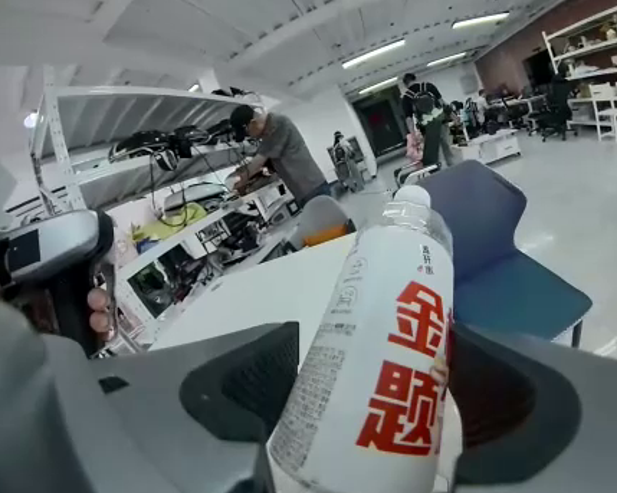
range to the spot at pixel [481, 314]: 50 centimetres
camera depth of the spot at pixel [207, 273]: 133 centimetres
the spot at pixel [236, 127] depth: 145 centimetres
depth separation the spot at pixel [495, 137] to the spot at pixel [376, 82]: 233 centimetres
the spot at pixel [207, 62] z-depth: 215 centimetres
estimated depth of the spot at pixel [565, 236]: 81 centimetres
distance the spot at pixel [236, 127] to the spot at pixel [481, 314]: 175 centimetres
